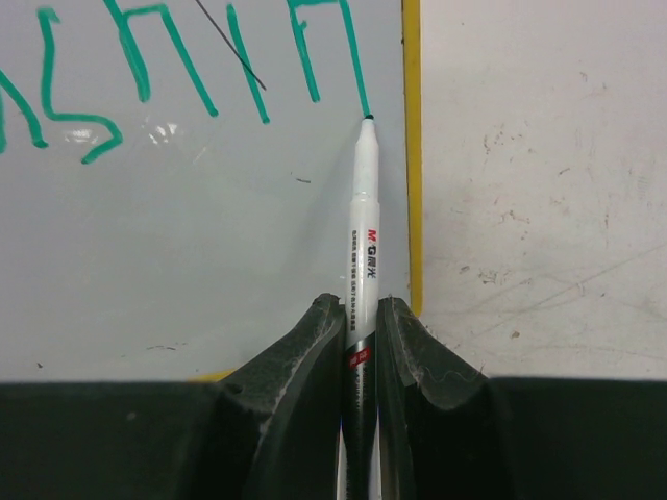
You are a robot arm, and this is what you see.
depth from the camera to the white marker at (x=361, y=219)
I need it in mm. The white marker at (x=361, y=219) sits about 136 millimeters away.
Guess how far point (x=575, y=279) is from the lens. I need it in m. Close to 0.249 meters.
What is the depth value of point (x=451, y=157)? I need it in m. About 0.278 meters from the camera.
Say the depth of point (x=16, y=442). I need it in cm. Roughly 3.1 centimeters.
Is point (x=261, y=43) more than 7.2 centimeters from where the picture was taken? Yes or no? Yes
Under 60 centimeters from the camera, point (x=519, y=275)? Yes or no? Yes
